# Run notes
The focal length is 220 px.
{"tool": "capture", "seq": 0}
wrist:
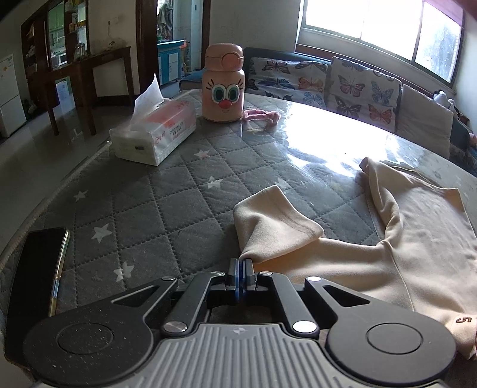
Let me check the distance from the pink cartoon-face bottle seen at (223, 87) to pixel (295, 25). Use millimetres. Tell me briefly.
1734 mm or so.
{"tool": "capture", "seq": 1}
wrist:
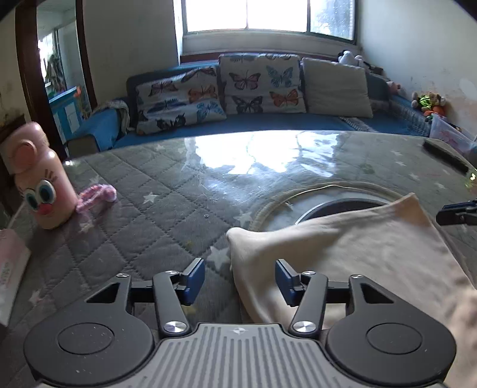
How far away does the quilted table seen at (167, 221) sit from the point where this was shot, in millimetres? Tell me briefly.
The camera is 254 mm from the quilted table seen at (167, 221).
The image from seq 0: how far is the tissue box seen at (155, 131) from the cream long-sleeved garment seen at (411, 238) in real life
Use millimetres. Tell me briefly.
That's roughly 369 mm.
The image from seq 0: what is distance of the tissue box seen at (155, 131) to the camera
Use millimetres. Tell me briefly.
The depth is 261 mm.
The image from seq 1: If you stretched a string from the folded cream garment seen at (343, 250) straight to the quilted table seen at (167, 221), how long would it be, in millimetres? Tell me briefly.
It's about 203 mm.
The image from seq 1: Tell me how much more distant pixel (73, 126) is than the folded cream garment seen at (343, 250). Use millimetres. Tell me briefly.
Roughly 2153 mm farther from the camera.
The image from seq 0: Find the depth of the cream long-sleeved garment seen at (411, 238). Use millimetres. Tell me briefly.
It's roughly 231 mm from the lens.
